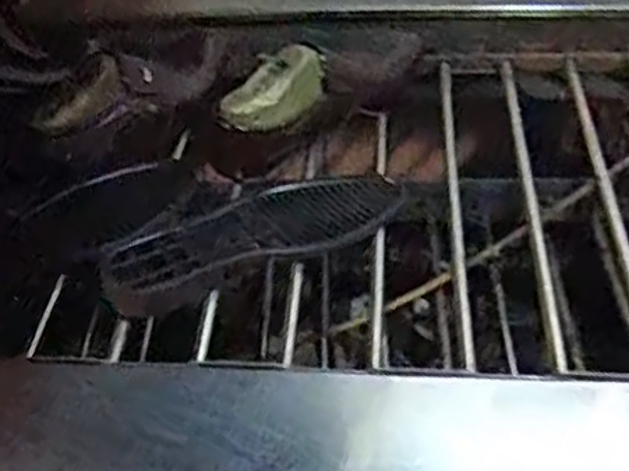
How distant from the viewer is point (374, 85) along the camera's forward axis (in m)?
0.993

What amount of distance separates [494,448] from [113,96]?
0.471 meters

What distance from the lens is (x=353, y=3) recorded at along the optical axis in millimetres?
948

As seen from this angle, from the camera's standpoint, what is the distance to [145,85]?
800 millimetres

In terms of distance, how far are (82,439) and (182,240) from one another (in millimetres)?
218

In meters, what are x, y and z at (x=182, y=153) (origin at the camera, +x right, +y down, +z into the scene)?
(-0.126, -0.078, 0.810)

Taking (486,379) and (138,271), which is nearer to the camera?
(486,379)

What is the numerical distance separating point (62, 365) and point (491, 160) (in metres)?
0.620

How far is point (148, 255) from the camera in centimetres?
68.8

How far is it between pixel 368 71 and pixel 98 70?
327mm

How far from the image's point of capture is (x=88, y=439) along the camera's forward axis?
535 mm

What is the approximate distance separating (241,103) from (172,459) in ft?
1.121

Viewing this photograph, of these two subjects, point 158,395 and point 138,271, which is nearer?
point 158,395

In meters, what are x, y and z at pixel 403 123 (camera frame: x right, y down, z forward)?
(0.105, -0.132, 1.018)

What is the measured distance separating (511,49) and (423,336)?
1.528 ft

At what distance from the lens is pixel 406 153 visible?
1.044 metres

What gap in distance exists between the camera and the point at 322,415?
547mm

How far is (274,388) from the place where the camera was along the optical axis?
56.4cm

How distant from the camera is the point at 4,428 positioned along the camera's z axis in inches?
21.17

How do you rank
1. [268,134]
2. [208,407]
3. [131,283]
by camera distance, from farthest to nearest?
[268,134]
[131,283]
[208,407]

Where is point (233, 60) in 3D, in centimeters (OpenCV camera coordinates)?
(-9.1, -19.7, 95.8)

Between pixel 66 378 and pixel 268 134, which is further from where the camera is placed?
pixel 268 134

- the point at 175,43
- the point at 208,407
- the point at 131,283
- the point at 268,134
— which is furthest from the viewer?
the point at 175,43
